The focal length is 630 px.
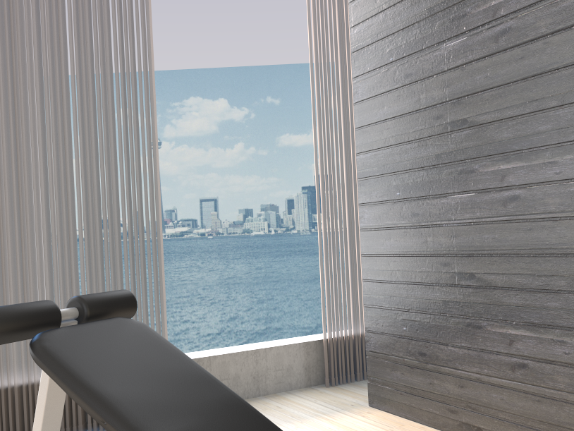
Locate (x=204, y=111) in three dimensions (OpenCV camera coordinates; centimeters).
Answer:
(-425, -539, 3253)

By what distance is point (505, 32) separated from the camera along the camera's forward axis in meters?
2.33

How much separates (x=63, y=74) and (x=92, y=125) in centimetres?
26

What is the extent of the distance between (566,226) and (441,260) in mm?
614

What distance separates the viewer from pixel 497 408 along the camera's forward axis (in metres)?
2.40

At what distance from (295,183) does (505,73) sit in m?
30.1

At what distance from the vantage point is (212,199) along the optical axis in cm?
3239

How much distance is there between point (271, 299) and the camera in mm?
32199

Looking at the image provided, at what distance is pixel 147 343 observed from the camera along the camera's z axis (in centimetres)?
148

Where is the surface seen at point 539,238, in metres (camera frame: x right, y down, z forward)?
(0.90, 0.08, 2.22)

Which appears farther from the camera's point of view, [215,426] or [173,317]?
[173,317]

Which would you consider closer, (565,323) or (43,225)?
(565,323)

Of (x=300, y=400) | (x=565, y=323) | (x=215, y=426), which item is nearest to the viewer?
(x=215, y=426)

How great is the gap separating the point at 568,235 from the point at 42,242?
2.20 meters

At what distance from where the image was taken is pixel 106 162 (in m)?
2.98

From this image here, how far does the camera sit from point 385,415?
9.60 feet

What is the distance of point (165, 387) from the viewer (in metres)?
1.34

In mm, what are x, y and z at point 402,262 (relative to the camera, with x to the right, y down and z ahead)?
(528, 217, 2860)

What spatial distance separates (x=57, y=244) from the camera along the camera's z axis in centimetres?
284

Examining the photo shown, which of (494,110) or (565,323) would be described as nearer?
(565,323)

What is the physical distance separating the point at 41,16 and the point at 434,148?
1856mm

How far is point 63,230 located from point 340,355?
5.51 feet

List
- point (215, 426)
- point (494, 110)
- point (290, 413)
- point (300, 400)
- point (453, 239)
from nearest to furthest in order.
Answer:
1. point (215, 426)
2. point (494, 110)
3. point (453, 239)
4. point (290, 413)
5. point (300, 400)
